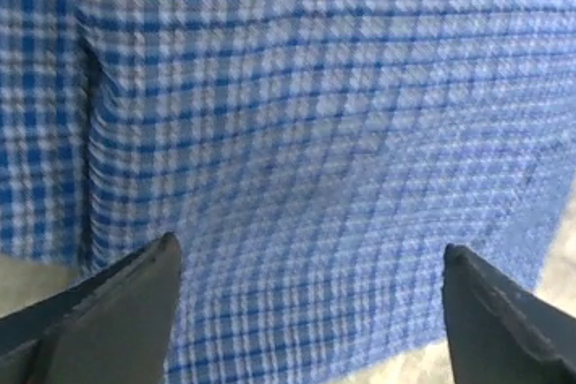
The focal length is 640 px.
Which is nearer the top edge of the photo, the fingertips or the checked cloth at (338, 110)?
the checked cloth at (338, 110)
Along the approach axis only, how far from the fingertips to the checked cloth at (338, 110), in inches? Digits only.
1.8
